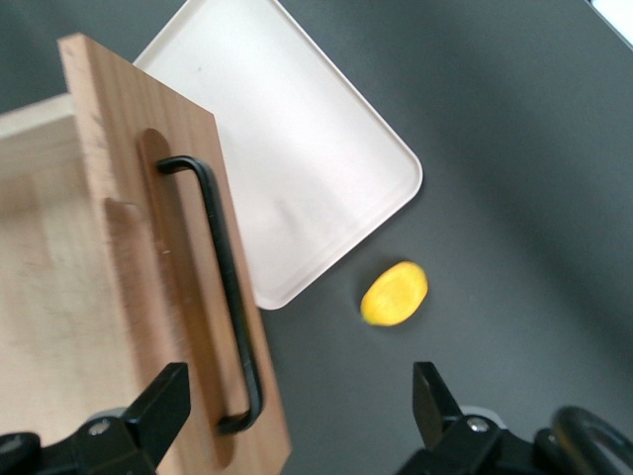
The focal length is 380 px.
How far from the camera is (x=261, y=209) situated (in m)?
0.491

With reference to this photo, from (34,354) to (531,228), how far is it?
493 mm

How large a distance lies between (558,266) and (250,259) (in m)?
0.362

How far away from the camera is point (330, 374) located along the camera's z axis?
1.583 feet

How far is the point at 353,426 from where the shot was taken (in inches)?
18.86

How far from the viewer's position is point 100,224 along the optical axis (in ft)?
0.646

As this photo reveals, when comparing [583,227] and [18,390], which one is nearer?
[18,390]

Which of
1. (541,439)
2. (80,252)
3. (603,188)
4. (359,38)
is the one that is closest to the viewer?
(541,439)

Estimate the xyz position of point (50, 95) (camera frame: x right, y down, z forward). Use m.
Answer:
(-0.401, -0.211, 0.559)

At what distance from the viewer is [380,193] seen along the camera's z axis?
455 millimetres

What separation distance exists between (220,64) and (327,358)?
0.404 metres

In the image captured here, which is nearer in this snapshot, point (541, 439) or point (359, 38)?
point (541, 439)

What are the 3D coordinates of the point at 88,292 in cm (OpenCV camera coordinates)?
(-18.3, 4.3, 29.7)

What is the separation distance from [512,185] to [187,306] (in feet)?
1.199

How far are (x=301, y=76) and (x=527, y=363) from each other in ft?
1.414

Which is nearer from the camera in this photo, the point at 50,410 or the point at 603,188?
the point at 50,410

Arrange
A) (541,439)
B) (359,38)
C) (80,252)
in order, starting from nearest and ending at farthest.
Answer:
(541,439)
(80,252)
(359,38)

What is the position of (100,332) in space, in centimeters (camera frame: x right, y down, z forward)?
(-17.2, 7.4, 29.4)

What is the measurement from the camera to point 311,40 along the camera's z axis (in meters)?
0.464

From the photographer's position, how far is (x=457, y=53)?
1.403ft

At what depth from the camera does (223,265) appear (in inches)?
8.73

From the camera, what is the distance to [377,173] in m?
0.455

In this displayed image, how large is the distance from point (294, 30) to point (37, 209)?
0.347m
